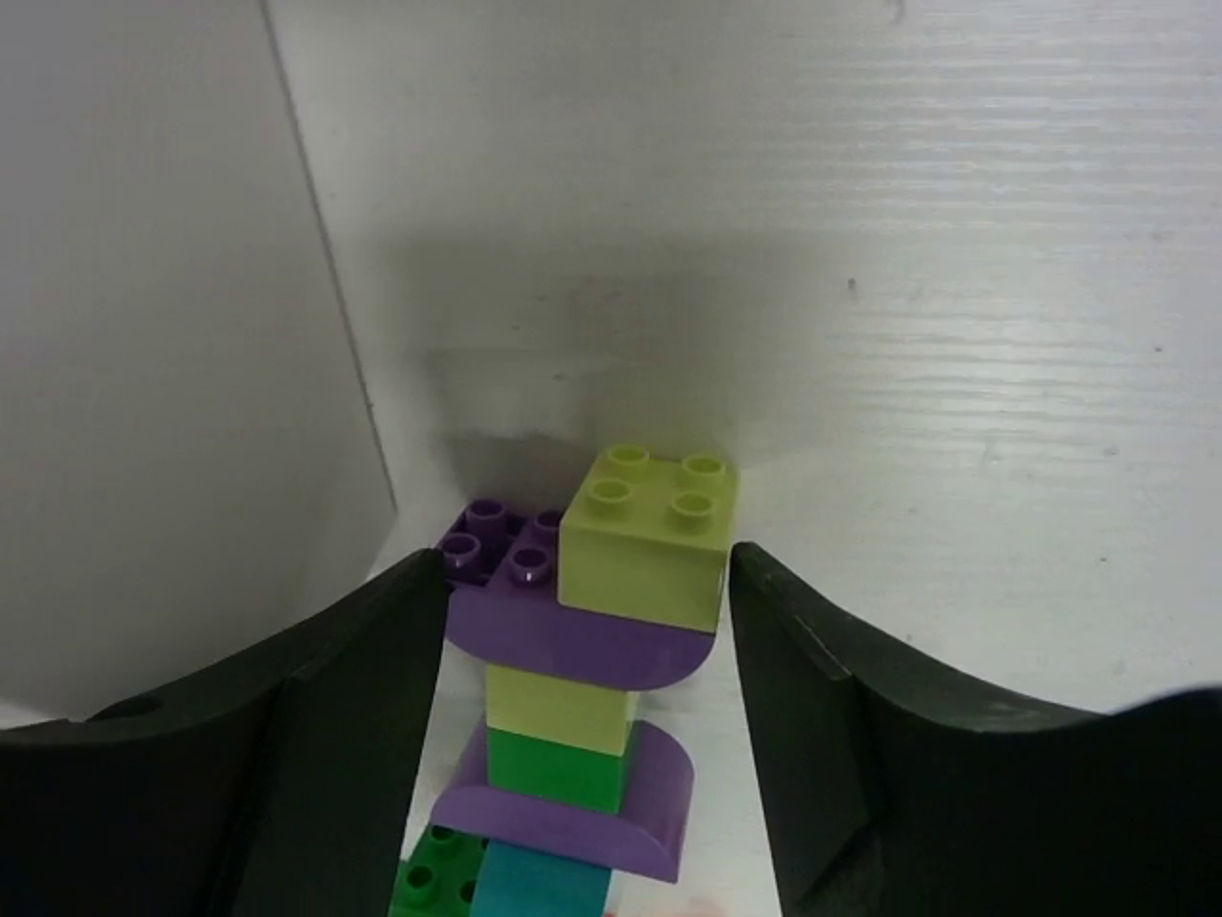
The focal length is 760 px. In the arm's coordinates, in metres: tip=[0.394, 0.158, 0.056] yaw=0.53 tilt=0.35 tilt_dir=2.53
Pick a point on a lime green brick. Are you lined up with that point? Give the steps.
Lime green brick: pixel (646, 530)
Going straight down, the gripper lands at: (588, 561)
Gap right in the image ≈ 0.012 m
Gap up in the image ≈ 0.016 m
Image right, in the arm's axes = (cos(yaw), sin(yaw)) = (cos(0.53), sin(0.53)) = (0.863, 0.506)
Image up, in the arm's axes = (-sin(yaw), cos(yaw)) = (-0.506, 0.863)
Move = gap right · image right + gap up · image up = 0.012 · (0.863, 0.506) + 0.016 · (-0.506, 0.863) = (0.002, 0.020) m
Target = tip + move = (0.394, 0.158) + (0.002, 0.020) = (0.396, 0.178) m
Length of the move = √(0.002² + 0.020²) = 0.02010 m
Lined up (within 0.02 m)? 0.02010 ≥ 0.02, so no
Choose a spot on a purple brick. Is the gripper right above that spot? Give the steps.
Purple brick: pixel (506, 616)
Going straight down, the gripper lands at: (588, 561)
Gap right in the image ≈ -0.014 m
Gap up in the image ≈ -0.004 m
Image right, in the arm's axes = (cos(yaw), sin(yaw)) = (cos(0.53), sin(0.53)) = (0.863, 0.506)
Image up, in the arm's axes = (-sin(yaw), cos(yaw)) = (-0.506, 0.863)
Move = gap right · image right + gap up · image up = -0.014 · (0.863, 0.506) + (-0.004) · (-0.506, 0.863) = (-0.010, -0.011) m
Target = tip + move = (0.394, 0.158) + (-0.010, -0.011) = (0.384, 0.147) m
Length of the move = √((-0.010)² + (-0.011)²) = 0.015 m
Lined up (within 0.02 m)? 0.015 < 0.02, so yes
